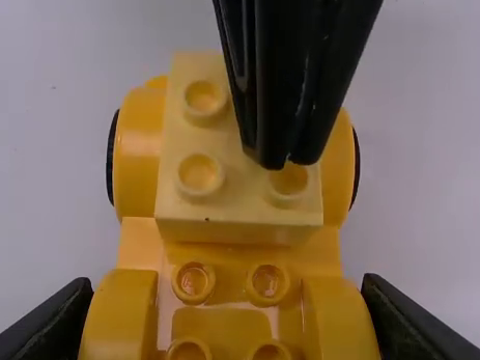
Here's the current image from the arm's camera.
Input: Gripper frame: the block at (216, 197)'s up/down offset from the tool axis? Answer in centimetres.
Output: Up 3.1 centimeters.
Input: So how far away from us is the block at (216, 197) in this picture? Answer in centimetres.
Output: 7.8 centimeters.
